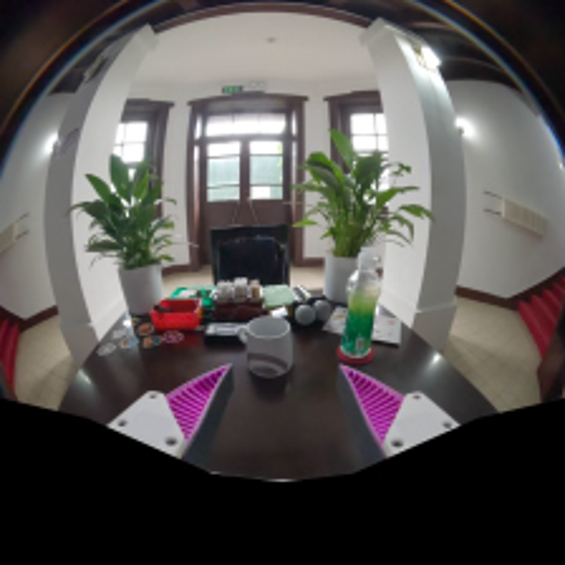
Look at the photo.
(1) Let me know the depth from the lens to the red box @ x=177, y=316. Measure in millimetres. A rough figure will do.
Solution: 532 mm.
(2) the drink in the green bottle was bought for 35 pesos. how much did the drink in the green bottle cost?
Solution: 35 pesos
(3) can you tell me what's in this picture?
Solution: a gripper with two pink ribbed fingers reaches over a dark table holding a mug, a green bottle, a red container and other small items, with two potted plants and a dark chair in front of wooden doors behind it.
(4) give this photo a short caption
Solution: a gripper over a cluttered dark table between two leafy potted plants.
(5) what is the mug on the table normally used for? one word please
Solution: drinking
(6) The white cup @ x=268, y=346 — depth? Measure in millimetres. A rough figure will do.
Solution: 379 mm.
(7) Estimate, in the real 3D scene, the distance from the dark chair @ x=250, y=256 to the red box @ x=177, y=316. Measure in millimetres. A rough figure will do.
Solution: 601 mm.
